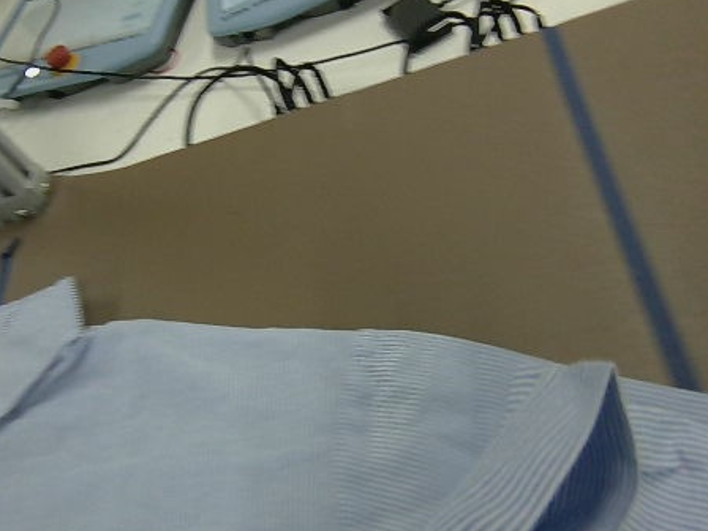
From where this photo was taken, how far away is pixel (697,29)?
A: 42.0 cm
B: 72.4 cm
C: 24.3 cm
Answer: A
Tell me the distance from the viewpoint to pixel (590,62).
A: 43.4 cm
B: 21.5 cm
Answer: A
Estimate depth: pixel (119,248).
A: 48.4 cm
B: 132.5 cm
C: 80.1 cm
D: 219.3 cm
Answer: A
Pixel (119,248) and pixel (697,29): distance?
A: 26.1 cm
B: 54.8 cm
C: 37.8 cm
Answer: C
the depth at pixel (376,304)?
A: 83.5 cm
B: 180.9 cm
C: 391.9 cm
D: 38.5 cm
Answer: D
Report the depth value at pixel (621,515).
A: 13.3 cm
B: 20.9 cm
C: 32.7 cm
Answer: B
